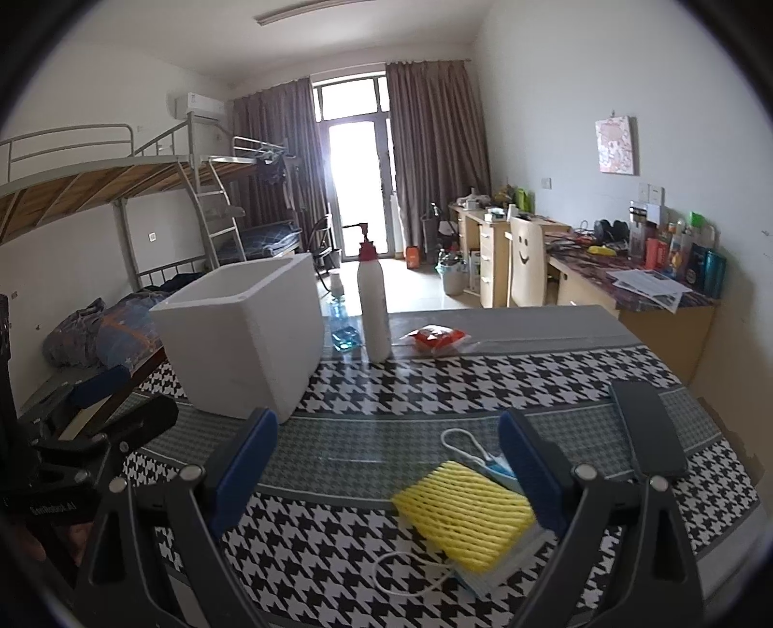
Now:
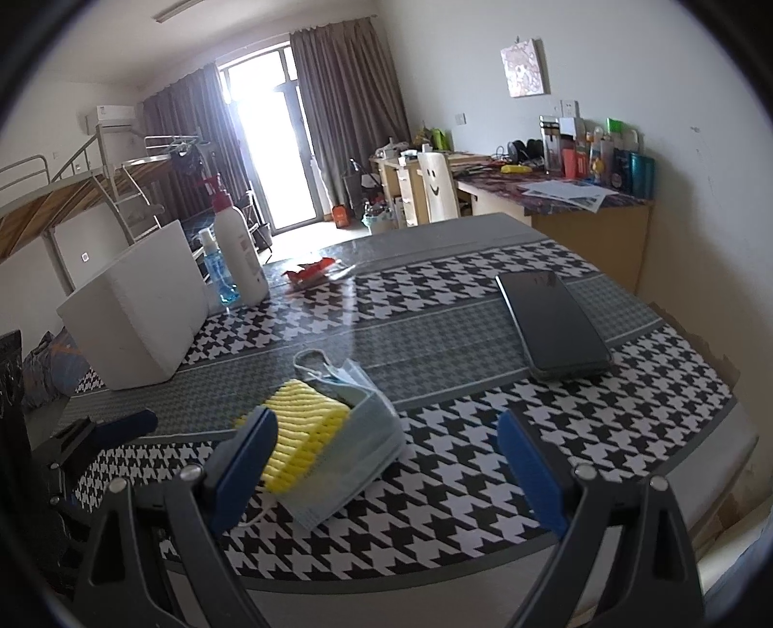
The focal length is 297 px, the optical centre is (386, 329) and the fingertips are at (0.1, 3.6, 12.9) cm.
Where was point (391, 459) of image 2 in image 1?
[543, 541]
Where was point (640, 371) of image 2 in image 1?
[702, 477]
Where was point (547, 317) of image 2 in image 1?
[651, 429]
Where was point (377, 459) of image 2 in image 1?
[539, 542]
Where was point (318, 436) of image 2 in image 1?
[521, 529]
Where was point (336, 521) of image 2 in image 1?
[498, 588]
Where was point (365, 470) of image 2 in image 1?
[530, 549]
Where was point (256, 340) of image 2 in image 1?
[391, 405]
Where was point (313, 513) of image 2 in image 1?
[487, 584]
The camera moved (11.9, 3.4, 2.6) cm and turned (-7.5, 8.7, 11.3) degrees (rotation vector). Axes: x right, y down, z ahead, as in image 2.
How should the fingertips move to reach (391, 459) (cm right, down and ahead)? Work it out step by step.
In image 1: (543, 541)
Lens distortion: too large to triangulate
Estimated depth ≈ 17.1 cm
Right of the camera ≈ 0.3 cm
Down from the camera ≈ 8.1 cm
Offset = (right, down, depth) - fingertips = (0.3, 8.1, 17.1) - (0.1, 3.6, 12.9) = (0.2, 4.5, 4.2) cm
If I closed now, would that point be between the fingertips? no
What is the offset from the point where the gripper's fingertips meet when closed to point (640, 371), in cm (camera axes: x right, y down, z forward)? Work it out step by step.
In image 1: (702, 477)
Lens distortion: too large to triangulate
Estimated depth ≈ 18.0 cm
Right of the camera ≈ 21.4 cm
Down from the camera ≈ 3.5 cm
Offset = (right, down, depth) - fingertips = (21.4, 3.5, 18.0) - (0.1, 3.6, 12.9) = (21.3, -0.1, 5.1) cm
If I closed now, would that point be between the fingertips? no
